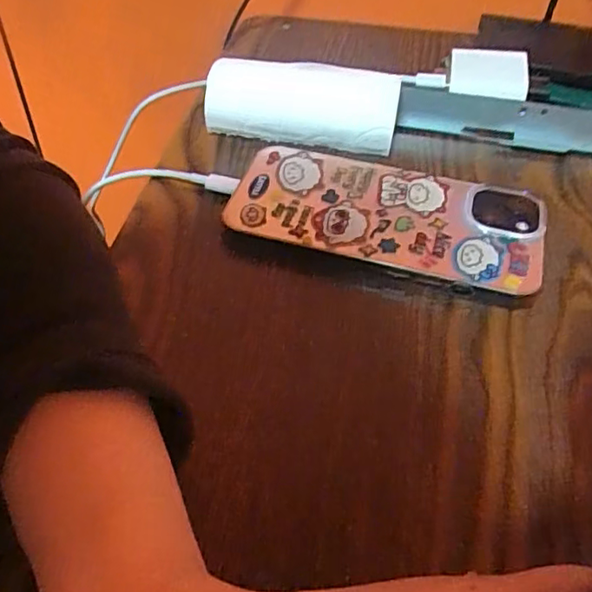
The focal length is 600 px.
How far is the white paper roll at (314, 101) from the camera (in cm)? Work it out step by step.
Opposite edges: (205, 91), (396, 116)
True size ~ 10.1 cm
Size in the image = sqrt((396 - 205)**2 + (116 - 91)**2) = 193 px
Distance = focal length * true size / size in the image = 600 * 10.1 / 193 = 31.4 cm
